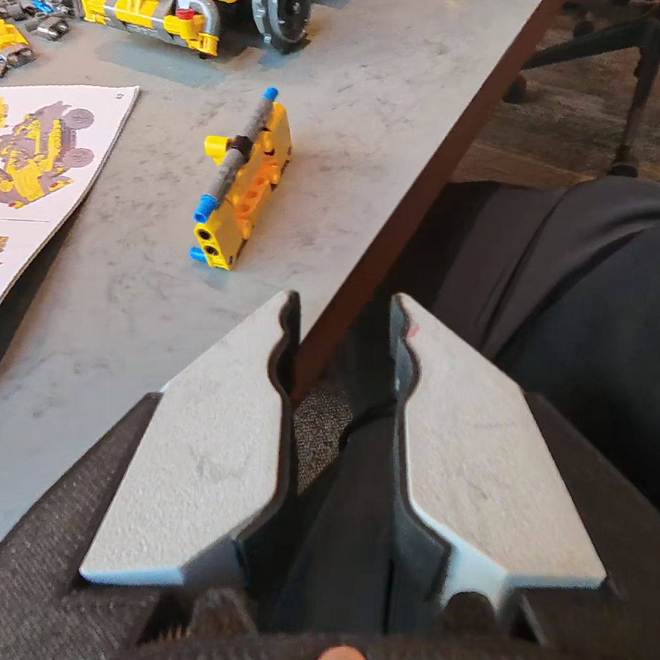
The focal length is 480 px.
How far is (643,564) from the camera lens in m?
0.062

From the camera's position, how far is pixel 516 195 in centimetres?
30.5

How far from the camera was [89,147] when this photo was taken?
0.764ft

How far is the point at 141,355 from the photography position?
0.551 ft

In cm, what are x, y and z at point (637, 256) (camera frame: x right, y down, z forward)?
(10.7, -2.5, 16.3)

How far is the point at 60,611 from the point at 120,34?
0.322m

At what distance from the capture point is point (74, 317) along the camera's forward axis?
179 millimetres

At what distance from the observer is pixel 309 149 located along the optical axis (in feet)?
0.723

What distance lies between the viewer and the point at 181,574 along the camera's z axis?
63mm

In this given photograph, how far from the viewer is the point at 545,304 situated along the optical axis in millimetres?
234

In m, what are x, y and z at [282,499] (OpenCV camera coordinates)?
(-0.007, 0.026, 0.073)

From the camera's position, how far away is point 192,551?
0.216ft

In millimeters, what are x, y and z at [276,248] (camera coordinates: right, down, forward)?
(-20, -31, 189)
